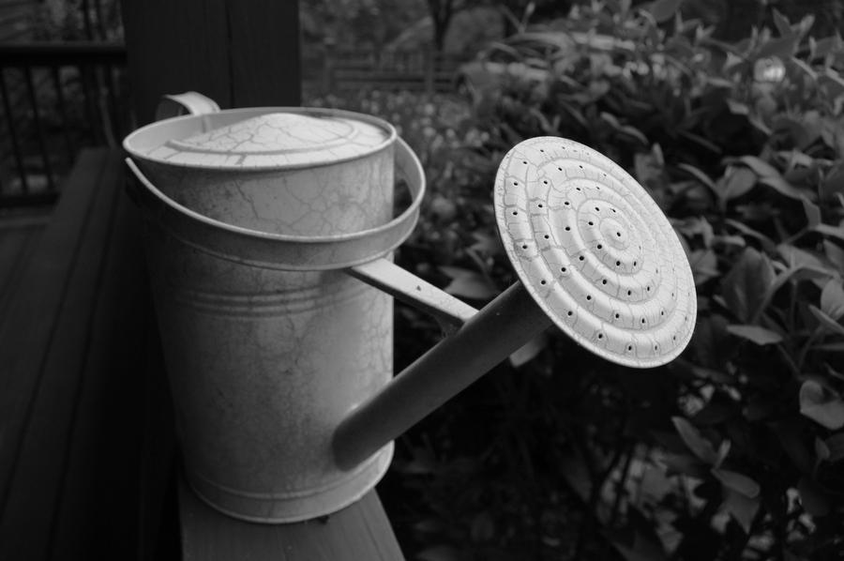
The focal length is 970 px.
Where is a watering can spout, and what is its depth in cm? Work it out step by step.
Location: (439, 374)
Endpoints: (336, 455), (535, 303)
Apparent size = √((535 - 336)² + (455 - 303)²) = 250 px
Actual size ≈ 14.7 cm
Depth = focal length · actual size / apparent size = 970 · 14.7 / 250 = 57.0 cm
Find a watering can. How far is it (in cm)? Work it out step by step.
Location: (335, 284)
Endpoints: (157, 312), (682, 256)
Apparent size = √((682 - 157)² + (312 - 256)²) = 528 px
Actual size ≈ 32.7 cm
Depth = focal length · actual size / apparent size = 970 · 32.7 / 528 = 60.1 cm
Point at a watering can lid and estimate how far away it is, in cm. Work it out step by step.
Location: (278, 140)
Endpoints: (144, 155), (394, 130)
Apparent size = √((394 - 144)² + (155 - 130)²) = 251 px
Actual size ≈ 15.8 cm
Depth = focal length · actual size / apparent size = 970 · 15.8 / 251 = 61.1 cm
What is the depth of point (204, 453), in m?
0.67
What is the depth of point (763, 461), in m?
0.68
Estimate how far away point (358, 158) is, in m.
0.60
